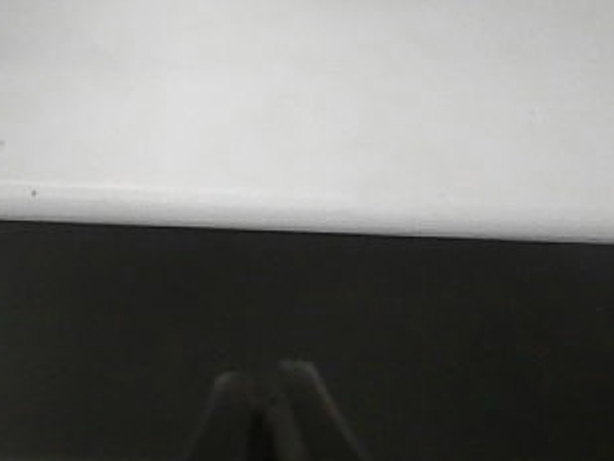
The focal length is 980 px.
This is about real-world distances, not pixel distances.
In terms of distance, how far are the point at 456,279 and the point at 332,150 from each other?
2.358ft

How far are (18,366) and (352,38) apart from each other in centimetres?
76.2

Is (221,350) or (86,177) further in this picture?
(221,350)

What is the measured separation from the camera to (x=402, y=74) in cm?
36.5

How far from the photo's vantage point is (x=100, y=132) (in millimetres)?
355

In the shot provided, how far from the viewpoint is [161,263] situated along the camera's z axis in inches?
41.48

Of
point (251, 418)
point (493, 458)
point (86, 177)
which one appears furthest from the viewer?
point (493, 458)

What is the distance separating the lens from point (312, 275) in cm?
105.3

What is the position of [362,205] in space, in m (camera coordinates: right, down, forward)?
(0.020, -0.009, 0.351)

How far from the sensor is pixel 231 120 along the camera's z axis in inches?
14.08

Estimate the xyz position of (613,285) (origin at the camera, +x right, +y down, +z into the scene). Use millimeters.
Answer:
(319, 56, 1051)

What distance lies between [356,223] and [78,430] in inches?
28.96

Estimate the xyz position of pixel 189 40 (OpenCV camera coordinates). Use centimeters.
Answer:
(-4.4, -7.2, 36.6)

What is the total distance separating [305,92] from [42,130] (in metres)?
0.098

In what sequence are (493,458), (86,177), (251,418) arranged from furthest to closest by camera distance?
(493,458) > (86,177) > (251,418)

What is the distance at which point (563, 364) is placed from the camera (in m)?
1.029

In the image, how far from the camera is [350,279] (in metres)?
1.054

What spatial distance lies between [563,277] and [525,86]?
0.722 metres

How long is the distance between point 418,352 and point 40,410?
1.300 feet

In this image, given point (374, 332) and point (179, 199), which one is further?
point (374, 332)

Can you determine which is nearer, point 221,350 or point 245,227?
point 245,227

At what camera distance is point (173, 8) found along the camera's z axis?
36.9cm

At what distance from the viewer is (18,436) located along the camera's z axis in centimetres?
100.8
